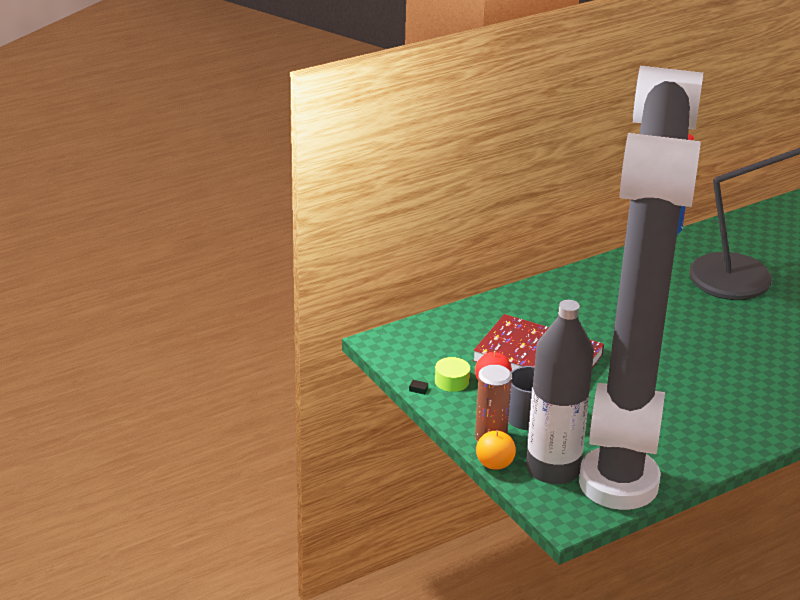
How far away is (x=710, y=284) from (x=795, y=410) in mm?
375

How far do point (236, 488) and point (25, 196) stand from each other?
1.52 metres

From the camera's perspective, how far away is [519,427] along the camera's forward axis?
2626mm

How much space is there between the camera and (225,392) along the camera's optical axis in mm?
3954

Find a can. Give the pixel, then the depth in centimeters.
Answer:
(493,400), 252.7 centimeters

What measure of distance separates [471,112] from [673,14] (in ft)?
1.58

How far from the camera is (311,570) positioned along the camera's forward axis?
10.867 feet

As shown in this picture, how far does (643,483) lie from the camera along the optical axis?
96.96 inches

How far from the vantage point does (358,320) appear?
3036mm

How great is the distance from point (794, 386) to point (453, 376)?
0.59 m

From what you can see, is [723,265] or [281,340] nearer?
[723,265]

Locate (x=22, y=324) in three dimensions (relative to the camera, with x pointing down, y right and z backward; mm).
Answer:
(65, -997, -4183)

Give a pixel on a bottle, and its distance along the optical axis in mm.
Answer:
(560,398), 2418 mm

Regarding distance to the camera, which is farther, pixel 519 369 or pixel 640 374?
pixel 519 369

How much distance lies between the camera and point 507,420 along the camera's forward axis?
2567 mm

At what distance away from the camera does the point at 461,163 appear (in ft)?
9.78

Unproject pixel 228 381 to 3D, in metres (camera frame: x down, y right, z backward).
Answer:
(0.205, -0.432, -3.993)

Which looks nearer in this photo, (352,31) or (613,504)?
(613,504)

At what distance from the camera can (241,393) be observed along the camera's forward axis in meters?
3.95
